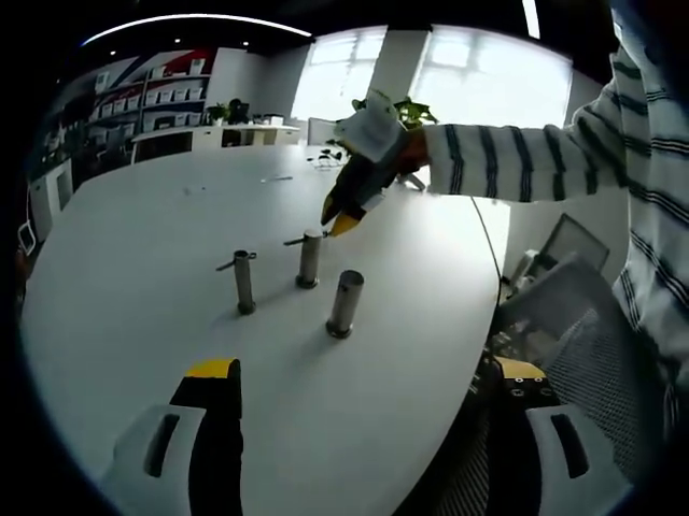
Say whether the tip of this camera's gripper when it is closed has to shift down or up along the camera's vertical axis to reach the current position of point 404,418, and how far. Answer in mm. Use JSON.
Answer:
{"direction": "down", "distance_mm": 68}

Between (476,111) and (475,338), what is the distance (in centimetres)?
260.1

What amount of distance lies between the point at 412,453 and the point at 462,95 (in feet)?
9.388

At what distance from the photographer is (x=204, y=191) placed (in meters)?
0.398

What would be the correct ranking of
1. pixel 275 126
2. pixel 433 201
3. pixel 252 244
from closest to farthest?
pixel 252 244 < pixel 433 201 < pixel 275 126

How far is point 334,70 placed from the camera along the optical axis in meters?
2.711

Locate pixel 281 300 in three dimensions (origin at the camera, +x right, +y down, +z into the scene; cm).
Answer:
(-8.2, 4.0, 22.6)

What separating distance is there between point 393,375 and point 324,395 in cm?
6.5

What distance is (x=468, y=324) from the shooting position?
0.872ft

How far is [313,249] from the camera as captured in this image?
0.227 m

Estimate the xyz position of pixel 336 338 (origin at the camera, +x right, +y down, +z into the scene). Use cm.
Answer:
(-2.2, 7.1, 20.6)

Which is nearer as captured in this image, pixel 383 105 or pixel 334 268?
pixel 383 105

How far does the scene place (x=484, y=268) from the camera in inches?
16.50

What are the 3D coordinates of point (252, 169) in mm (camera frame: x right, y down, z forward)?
(-327, -284, 595)

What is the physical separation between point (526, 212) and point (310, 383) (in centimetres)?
248.2

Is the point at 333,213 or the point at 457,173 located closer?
the point at 457,173

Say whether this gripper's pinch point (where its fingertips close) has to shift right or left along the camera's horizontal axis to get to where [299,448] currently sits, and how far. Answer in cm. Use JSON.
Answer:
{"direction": "left", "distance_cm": 4.5}

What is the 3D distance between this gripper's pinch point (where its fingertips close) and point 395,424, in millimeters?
80

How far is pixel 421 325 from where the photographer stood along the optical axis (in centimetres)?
24.7

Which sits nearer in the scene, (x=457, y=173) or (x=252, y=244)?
(x=457, y=173)

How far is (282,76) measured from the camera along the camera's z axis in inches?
132.20

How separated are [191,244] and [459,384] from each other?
370 millimetres

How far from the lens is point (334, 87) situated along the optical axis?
2840mm

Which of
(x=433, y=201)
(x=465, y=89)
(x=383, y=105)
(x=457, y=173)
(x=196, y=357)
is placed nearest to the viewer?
(x=196, y=357)

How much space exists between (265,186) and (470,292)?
49.0 cm

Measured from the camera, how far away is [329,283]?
0.882 feet

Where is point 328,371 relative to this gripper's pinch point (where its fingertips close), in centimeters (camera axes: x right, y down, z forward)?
(-3.0, 3.3, 5.9)
